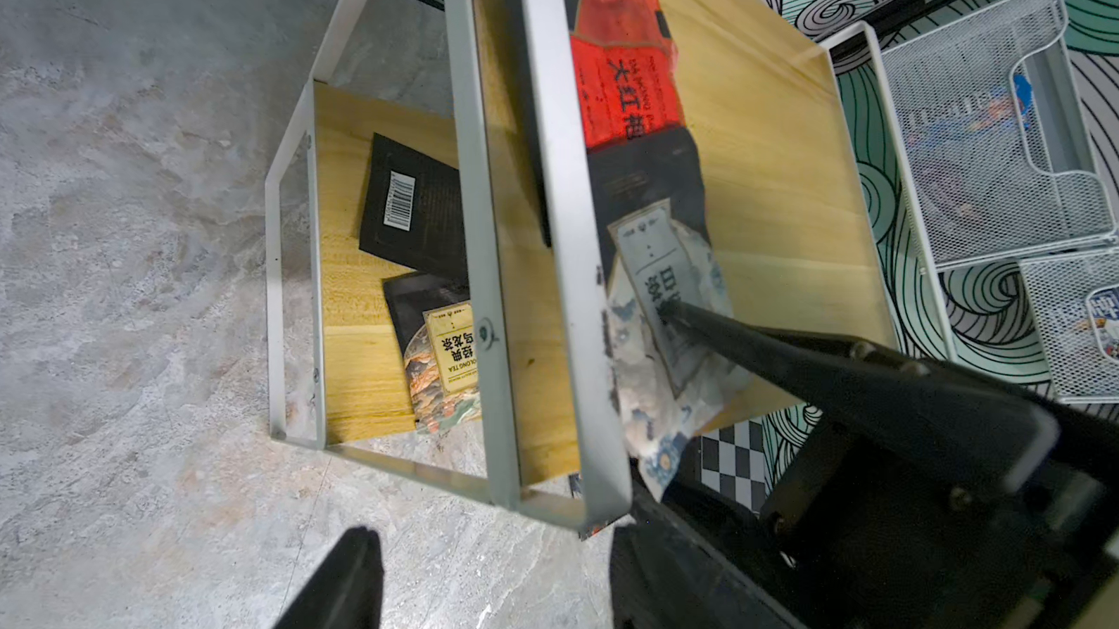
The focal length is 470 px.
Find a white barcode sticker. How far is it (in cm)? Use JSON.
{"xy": [400, 182], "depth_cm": 29.9}
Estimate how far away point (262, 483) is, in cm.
36.9
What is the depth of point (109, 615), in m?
0.306
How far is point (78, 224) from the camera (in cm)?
33.3
